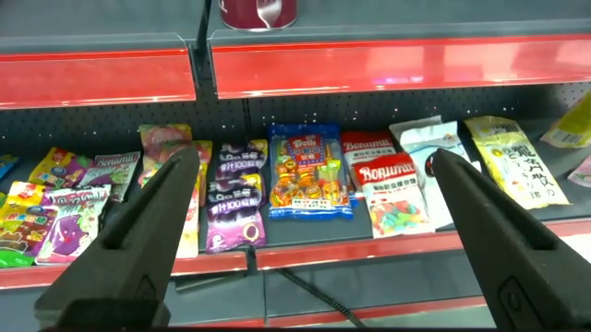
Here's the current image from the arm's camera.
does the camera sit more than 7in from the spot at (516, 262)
nope
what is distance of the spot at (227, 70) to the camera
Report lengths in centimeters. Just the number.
23.9
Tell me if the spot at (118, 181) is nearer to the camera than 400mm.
nope
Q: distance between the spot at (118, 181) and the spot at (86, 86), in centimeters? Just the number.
44.7
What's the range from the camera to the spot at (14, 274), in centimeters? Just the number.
59.1
